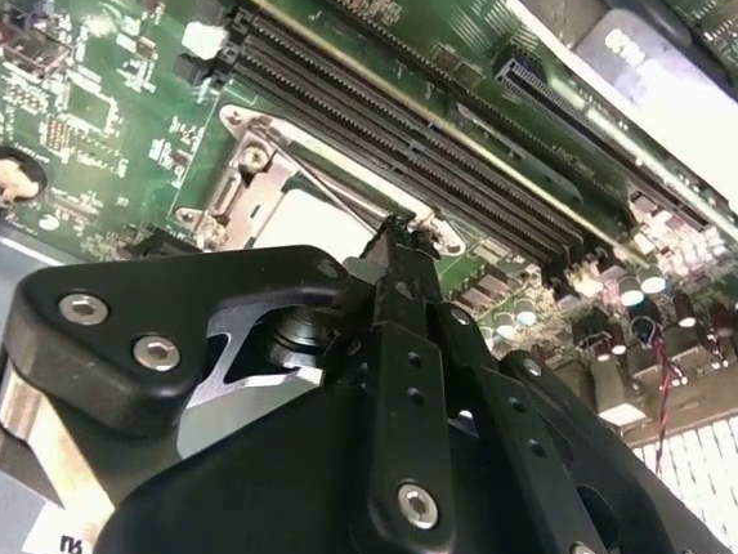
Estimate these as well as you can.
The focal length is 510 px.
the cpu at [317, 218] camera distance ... 19 cm
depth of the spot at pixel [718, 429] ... 20 cm
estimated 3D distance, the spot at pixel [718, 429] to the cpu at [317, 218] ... 17 cm
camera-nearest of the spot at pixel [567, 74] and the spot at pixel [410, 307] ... the spot at pixel [567, 74]
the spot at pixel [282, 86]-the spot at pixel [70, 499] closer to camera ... the spot at pixel [70, 499]
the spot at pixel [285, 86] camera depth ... 16 cm
